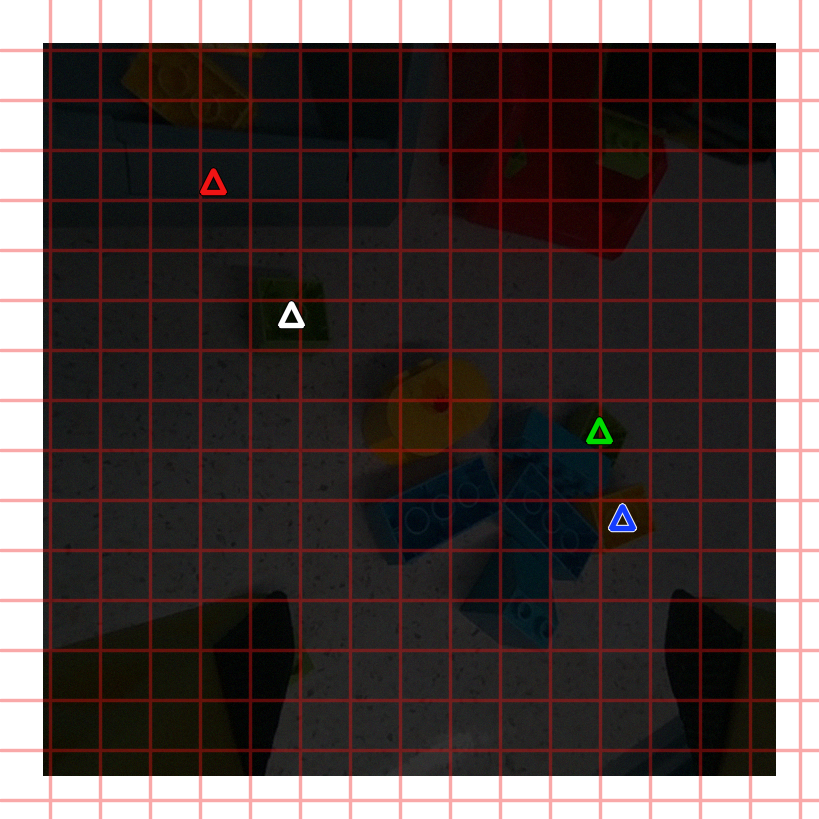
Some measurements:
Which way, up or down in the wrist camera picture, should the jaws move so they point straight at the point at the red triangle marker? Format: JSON {"result": "up"}
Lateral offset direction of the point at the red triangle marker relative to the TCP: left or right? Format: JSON {"result": "left"}
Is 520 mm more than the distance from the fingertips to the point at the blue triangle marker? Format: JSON {"result": true}
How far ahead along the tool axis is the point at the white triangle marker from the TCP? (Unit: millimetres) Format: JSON {"result_mm": 203}
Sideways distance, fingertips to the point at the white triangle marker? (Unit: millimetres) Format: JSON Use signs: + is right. {"right_mm": -91}
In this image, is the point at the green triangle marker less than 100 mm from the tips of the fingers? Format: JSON {"result": false}
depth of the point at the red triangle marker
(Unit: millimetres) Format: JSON {"result_mm": 240}
